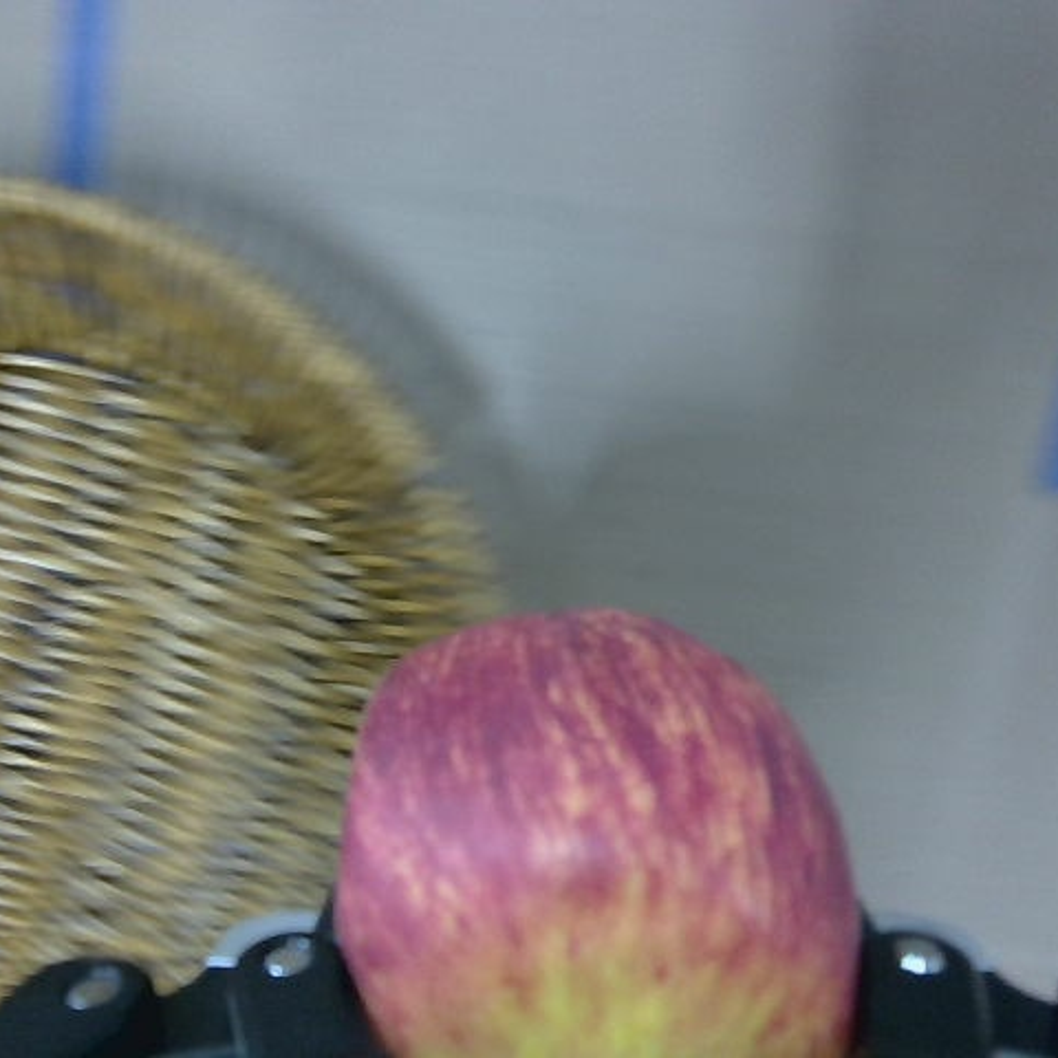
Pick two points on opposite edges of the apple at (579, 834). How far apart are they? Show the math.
Physical span ≈ 5.7 cm
Edges: (344, 834), (840, 834)
Span in the image = 840 − 344 = 496 px
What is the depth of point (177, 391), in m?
0.251
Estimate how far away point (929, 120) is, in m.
0.234
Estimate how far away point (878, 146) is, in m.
0.235
